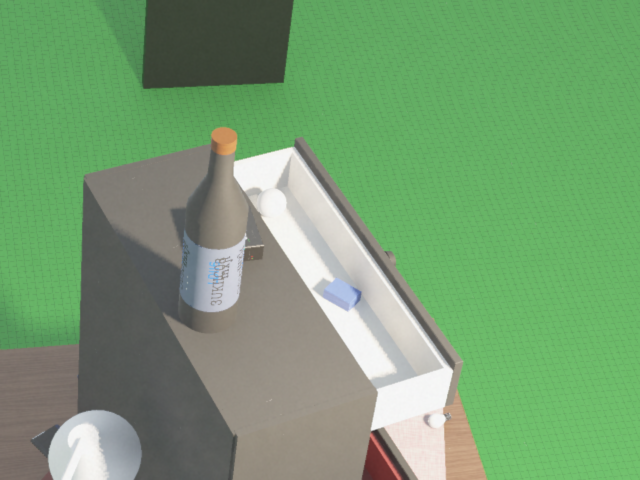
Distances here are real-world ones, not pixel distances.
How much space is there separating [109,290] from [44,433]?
1.322ft

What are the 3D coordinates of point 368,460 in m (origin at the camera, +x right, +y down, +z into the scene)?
(0.072, 0.326, 2.684)

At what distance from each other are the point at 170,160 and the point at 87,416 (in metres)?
0.381

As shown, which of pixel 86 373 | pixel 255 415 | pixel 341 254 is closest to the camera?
pixel 255 415

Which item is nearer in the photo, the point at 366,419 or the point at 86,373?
the point at 366,419

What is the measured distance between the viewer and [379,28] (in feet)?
16.371

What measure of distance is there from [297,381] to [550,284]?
2141 millimetres

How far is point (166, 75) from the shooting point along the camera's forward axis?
467.3 centimetres

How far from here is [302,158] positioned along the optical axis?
2.626 m

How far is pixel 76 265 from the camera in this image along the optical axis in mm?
4211

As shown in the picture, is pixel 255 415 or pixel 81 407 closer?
pixel 255 415

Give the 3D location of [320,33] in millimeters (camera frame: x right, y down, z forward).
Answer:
(1, -562, 4945)

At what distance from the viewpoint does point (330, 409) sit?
7.397 ft

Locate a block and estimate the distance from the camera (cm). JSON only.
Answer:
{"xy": [342, 294], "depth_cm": 250.7}

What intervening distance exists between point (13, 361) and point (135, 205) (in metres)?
0.566

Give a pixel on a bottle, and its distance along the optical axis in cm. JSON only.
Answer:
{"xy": [214, 242], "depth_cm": 220.8}

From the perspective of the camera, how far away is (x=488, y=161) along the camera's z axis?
4637 mm

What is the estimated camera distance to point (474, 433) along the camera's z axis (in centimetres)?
397.5

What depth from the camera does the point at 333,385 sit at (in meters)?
2.279
